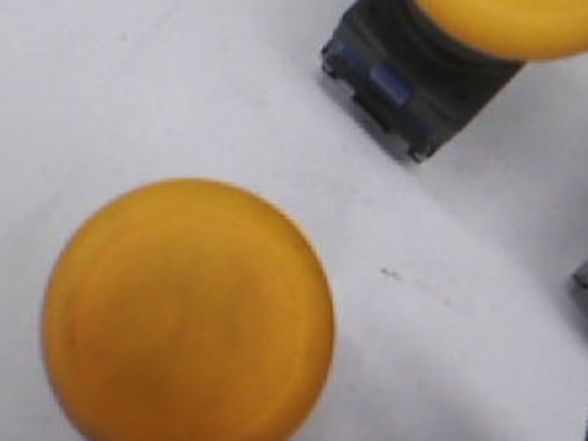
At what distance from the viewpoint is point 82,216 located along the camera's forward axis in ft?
0.646

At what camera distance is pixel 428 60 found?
6.48 inches

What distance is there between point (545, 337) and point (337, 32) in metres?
0.076

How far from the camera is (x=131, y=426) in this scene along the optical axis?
0.394 feet

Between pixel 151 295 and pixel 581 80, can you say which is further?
pixel 581 80

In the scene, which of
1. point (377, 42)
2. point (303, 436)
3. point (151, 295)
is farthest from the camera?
point (303, 436)

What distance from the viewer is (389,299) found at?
199mm

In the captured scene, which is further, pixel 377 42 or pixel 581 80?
pixel 581 80

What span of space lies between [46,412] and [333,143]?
0.080 meters

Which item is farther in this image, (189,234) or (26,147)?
(26,147)

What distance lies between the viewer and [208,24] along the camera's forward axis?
204 millimetres

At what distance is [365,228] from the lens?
0.200m

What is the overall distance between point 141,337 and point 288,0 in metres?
0.105

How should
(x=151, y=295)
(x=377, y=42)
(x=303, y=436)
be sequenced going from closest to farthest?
(x=151, y=295) → (x=377, y=42) → (x=303, y=436)

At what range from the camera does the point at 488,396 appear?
0.198m

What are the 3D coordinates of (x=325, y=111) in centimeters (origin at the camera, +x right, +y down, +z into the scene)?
(0.6, -2.2, 20.3)

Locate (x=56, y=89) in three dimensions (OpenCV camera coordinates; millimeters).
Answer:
(-49, -27, 200)

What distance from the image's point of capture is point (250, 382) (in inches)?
4.78

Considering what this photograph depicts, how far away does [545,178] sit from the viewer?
204mm

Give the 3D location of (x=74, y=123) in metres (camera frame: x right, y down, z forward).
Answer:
(-0.045, -0.020, 0.199)

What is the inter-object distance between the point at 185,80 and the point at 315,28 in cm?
2.9

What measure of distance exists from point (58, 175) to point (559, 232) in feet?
0.339
